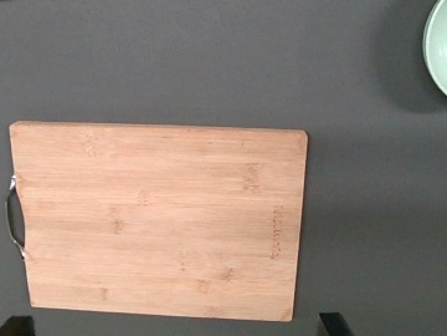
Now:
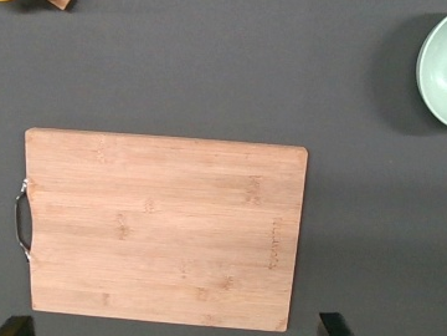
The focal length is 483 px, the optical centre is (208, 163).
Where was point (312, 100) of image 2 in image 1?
[310, 80]
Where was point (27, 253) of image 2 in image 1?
[22, 250]
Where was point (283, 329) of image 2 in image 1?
[289, 318]
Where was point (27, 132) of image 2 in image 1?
[12, 126]
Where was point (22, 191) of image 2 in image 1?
[12, 187]
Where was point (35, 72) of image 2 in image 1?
[15, 63]
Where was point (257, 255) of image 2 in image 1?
[258, 245]
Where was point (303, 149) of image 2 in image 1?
[303, 133]
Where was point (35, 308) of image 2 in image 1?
[34, 304]
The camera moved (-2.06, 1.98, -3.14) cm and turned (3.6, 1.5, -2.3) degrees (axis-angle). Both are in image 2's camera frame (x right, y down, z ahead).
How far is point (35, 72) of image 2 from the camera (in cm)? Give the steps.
In image 1: (15, 63)
Lens distortion: small
Without the rotation = (15, 63) rotated by (-3.6, -1.5, 2.3) degrees = (6, 86)
Parallax in x = 6 - 35 = -29 px
Pixels from centre = 6 - 208 = -202 px
Depth = (focal length * move right - pixels from centre * move ahead) / parallax = (483 * (-2.06) - (-202) * (-3.14)) / (-29) = (-994.98 - 634.28) / (-29) = -1629.26 / (-29) = 56.2 cm
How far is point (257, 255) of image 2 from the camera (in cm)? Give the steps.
In image 1: (258, 245)
Lens distortion: small
Without the rotation = (258, 245) rotated by (-3.6, -1.5, 2.3) degrees = (242, 278)
Parallax in y = 278 - 255 = 23 px
Pixels from centre = 278 - 163 = 115 px
Depth = (focal length * move down - pixels from centre * move ahead) / parallax = (483 * 1.98 - 115 * (-3.14)) / 23 = (956.34 - (-361.1)) / 23 = 1317.44 / 23 = 57.3 cm
